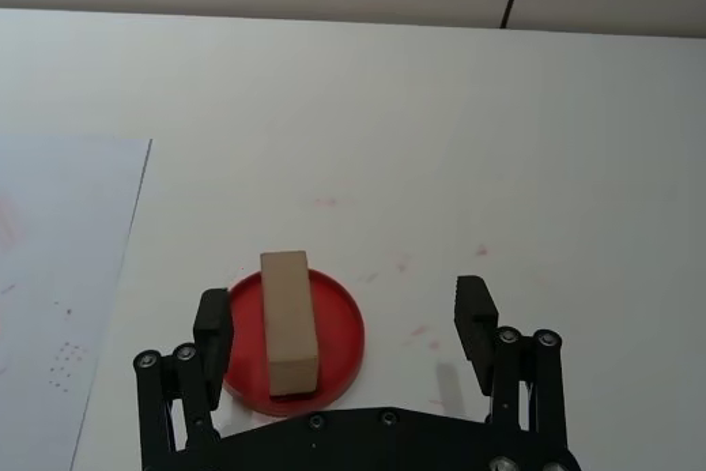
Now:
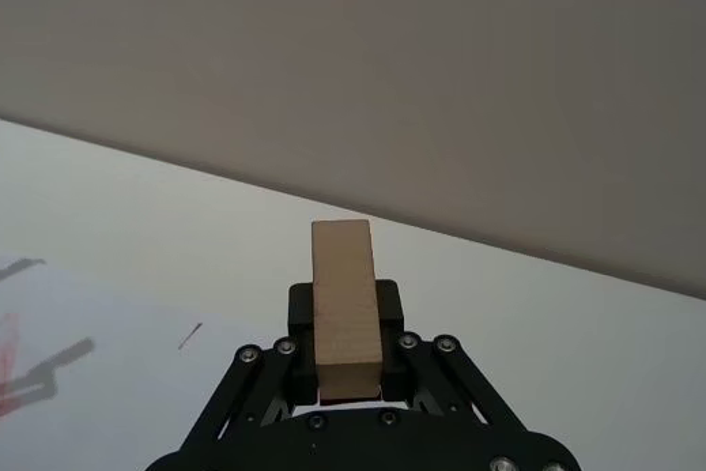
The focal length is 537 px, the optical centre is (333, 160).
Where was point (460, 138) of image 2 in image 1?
out of view
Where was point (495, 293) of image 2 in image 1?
[253, 48]
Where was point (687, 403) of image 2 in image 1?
[429, 92]
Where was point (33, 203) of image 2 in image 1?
out of view
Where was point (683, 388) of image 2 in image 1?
[425, 83]
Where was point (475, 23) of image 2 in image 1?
out of view
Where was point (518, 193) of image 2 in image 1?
out of view
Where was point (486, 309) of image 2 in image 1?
[245, 62]
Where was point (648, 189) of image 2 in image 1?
out of view
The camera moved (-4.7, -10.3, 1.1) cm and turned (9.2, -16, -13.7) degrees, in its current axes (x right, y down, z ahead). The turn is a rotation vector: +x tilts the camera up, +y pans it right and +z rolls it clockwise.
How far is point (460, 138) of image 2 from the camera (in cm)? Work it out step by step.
Match in image 1: out of view, so can't triangulate
Depth by eye ≈ 40.0 cm
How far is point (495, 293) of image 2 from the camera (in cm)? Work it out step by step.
Match in image 1: (253, 48)
Lens distortion: small
Without the rotation = (253, 48) rotated by (-9.2, 16, 13.7) degrees = (421, 138)
Shift in y = 138 − 293 = -155 px
Pixels from centre = 138 − 160 = -22 px
Depth = (focal length × move down − pixels from centre × move ahead) ÷ shift = (537 × (-10.3) − (-22) × 1.1) ÷ (-155) = (-5531.1 − (-24.2)) ÷ (-155) = -5506.9 ÷ (-155) = 35.5 cm
